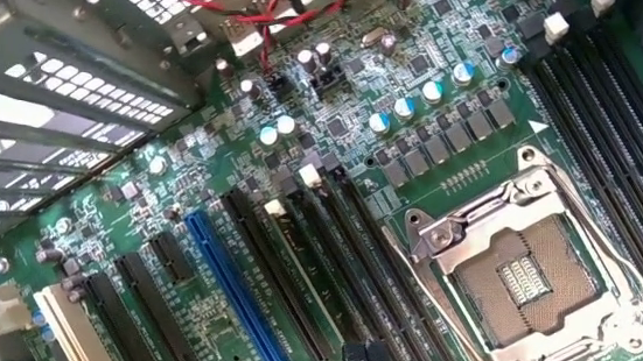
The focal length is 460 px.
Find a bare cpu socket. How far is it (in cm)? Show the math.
Pixel: (524, 274)
Opposite edges: (448, 322), (606, 236)
Size in the image = √((606 − 448)² + (322 − 236)²) = 180 px
Real size ≈ 7.6 cm
Distance from the camera = focal length × real size / size in the image = 460 × 7.6 / 180 = 19.4 cm
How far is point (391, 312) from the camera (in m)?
0.208
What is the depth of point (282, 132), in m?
0.205
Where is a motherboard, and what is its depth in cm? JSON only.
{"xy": [447, 93], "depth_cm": 20.3}
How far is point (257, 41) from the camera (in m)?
0.197
